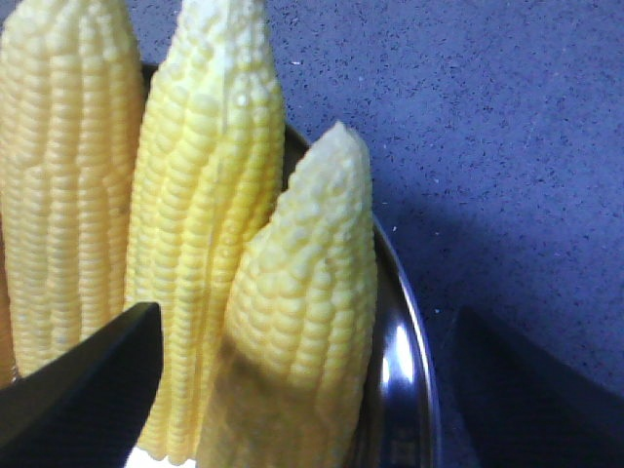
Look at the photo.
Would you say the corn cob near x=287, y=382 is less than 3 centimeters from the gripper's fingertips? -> yes
